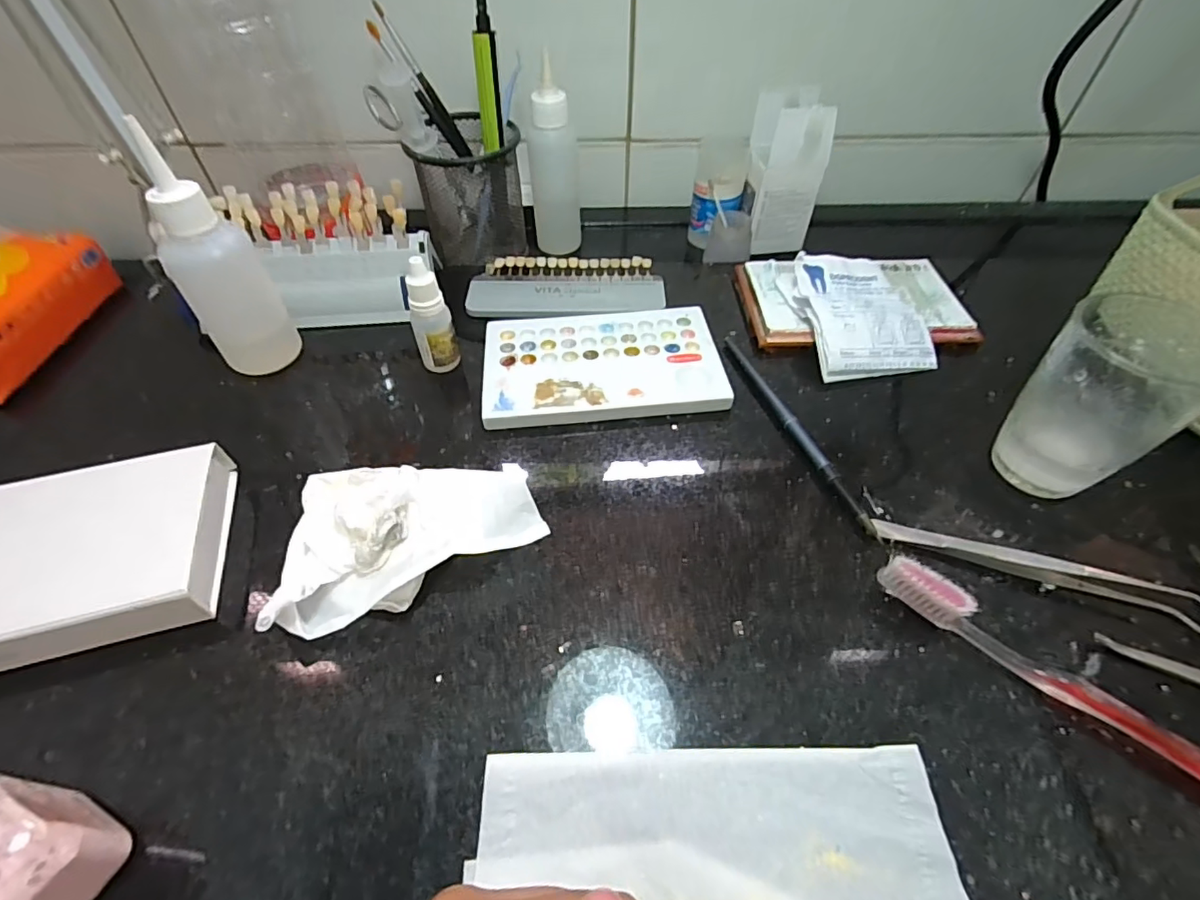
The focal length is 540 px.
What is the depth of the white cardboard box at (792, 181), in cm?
47.0
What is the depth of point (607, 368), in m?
0.36
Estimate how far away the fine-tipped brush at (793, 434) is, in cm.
32.7
